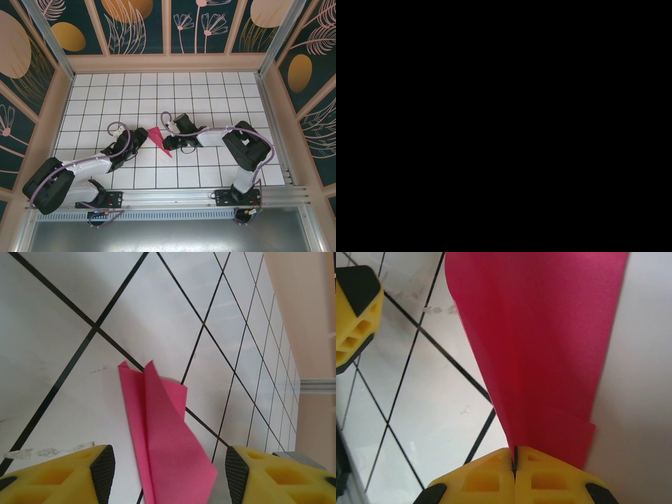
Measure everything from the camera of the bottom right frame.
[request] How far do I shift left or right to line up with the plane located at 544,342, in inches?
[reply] 0.5 inches to the right
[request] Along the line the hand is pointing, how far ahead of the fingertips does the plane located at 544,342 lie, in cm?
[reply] 3.0 centimetres
